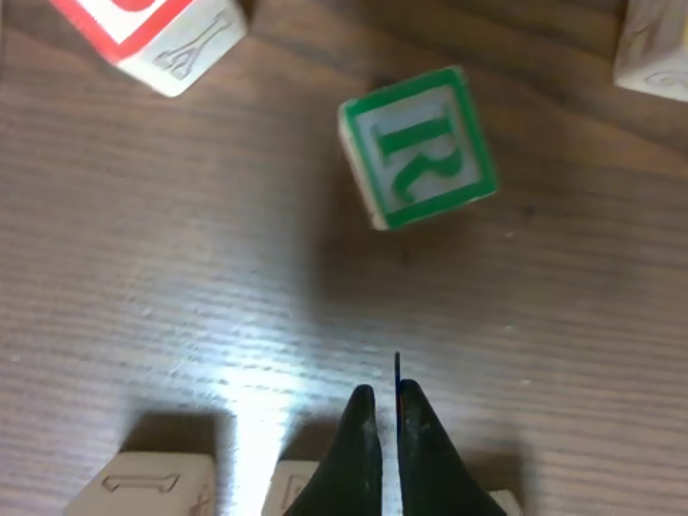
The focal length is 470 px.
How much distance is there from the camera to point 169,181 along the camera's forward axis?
0.444 feet

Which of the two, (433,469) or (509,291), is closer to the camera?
(433,469)

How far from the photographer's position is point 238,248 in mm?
137

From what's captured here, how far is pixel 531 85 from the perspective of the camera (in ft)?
0.425

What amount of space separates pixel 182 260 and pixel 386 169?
6.8 cm

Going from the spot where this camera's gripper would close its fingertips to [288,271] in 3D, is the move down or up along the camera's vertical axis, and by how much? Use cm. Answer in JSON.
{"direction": "up", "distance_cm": 3.0}

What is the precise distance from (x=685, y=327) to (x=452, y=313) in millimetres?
73

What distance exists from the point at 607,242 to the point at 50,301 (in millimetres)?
164

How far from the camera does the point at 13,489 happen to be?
146 millimetres

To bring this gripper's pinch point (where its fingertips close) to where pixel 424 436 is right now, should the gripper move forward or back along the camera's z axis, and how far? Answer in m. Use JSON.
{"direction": "back", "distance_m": 0.024}

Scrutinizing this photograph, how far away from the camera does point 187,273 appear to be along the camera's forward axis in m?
0.138

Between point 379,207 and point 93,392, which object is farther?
point 93,392

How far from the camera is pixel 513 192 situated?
5.22 inches

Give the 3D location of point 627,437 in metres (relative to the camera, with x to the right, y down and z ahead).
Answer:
(0.089, 0.056, 0.139)

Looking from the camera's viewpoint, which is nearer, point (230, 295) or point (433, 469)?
point (433, 469)

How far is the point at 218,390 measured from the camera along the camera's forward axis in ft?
0.463

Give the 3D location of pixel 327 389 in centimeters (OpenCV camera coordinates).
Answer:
(-0.5, 3.9, 14.0)

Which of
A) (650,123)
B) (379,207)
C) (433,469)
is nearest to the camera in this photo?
(433,469)

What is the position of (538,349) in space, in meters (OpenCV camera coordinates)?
(0.059, 0.028, 0.137)

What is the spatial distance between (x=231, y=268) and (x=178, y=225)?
0.019 metres

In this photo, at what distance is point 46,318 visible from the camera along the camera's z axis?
140 millimetres

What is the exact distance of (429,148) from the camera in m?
0.102

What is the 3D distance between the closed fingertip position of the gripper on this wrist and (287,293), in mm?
54

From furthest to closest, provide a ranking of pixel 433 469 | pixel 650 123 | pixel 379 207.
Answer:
pixel 650 123, pixel 379 207, pixel 433 469

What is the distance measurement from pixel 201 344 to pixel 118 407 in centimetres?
3.2

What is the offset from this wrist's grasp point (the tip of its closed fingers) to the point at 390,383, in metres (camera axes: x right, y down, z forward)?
(0.008, 0.003, 0.045)

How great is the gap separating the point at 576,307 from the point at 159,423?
0.426 feet
